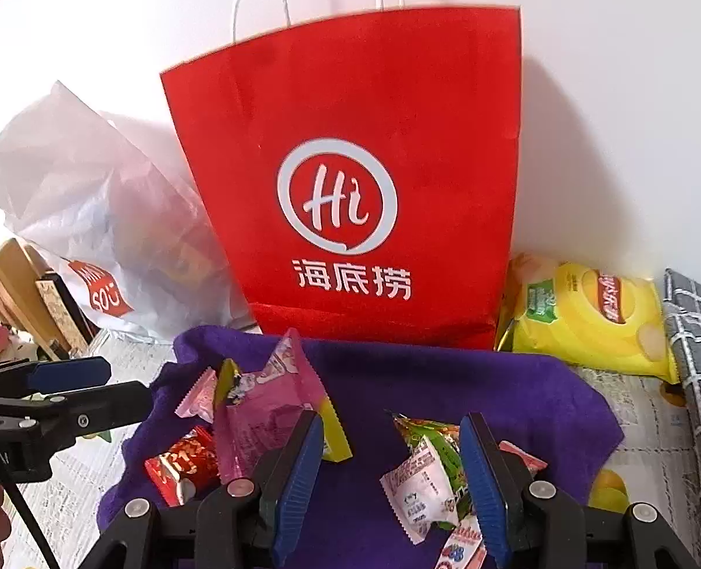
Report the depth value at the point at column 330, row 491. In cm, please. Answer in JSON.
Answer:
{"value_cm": 22}
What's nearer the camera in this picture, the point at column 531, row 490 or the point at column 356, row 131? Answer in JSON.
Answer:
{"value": "point at column 531, row 490"}
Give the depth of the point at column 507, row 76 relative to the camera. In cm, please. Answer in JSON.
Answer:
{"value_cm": 14}
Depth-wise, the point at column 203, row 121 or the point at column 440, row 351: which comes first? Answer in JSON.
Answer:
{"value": "point at column 203, row 121"}
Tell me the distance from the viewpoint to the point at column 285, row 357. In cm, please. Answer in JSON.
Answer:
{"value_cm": 25}
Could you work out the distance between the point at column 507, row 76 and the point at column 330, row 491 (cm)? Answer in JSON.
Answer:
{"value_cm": 28}
